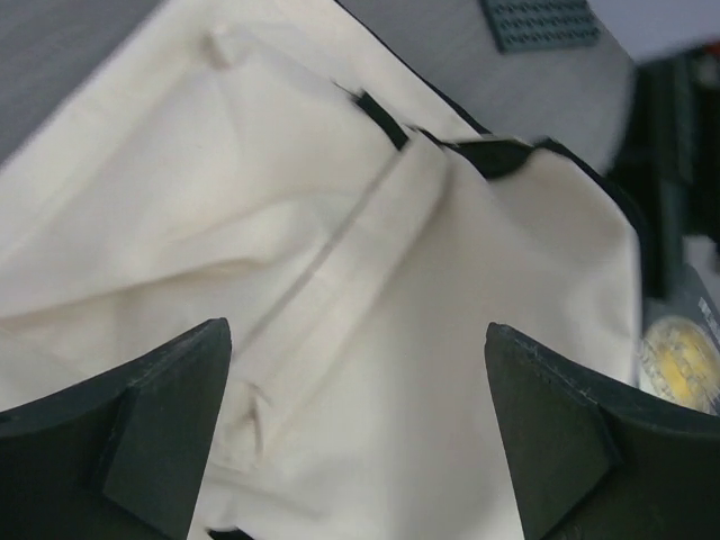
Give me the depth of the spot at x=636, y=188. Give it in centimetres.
~20.6cm

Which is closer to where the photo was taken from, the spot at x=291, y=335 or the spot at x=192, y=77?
the spot at x=291, y=335

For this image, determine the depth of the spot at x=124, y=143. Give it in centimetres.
~28.9cm

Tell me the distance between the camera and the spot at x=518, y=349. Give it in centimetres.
~11.9cm

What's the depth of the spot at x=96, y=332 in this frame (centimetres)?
~25.2cm

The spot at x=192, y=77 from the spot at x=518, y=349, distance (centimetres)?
~27.2cm

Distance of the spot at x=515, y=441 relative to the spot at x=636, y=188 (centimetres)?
~14.1cm

